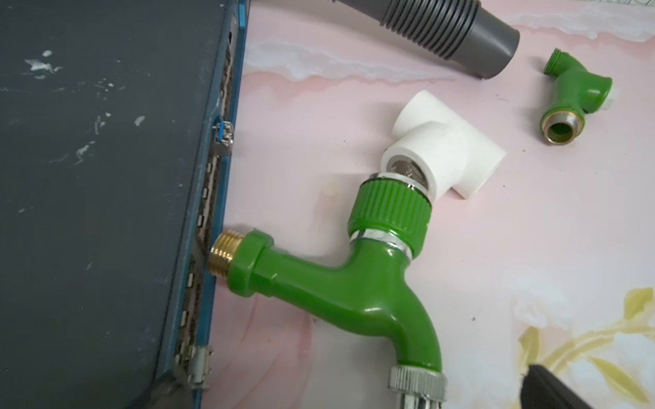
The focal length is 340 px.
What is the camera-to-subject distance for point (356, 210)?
0.550 ft

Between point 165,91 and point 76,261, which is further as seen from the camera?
point 165,91

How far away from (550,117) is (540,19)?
0.610ft

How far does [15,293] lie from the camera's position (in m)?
0.12

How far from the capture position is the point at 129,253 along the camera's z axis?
0.13m

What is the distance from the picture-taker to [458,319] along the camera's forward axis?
0.17 meters

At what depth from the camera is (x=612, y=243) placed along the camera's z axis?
197 mm

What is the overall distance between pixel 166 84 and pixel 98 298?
0.10 m

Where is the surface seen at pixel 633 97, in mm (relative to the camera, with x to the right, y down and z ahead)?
(276, -90, 283)

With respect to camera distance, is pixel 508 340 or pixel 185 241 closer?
pixel 185 241

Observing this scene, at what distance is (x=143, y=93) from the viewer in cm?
17.6

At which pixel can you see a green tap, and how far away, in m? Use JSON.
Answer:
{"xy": [350, 284], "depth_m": 0.149}

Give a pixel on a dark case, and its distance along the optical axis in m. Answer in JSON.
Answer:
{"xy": [30, 158], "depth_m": 0.151}

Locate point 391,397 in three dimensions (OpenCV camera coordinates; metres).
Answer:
(0.028, 0.077, 0.148)

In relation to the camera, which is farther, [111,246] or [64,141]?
[64,141]

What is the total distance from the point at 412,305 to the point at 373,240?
0.03 m

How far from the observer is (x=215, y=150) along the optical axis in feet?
0.59

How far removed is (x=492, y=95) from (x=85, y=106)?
0.27m

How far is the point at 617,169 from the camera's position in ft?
0.76
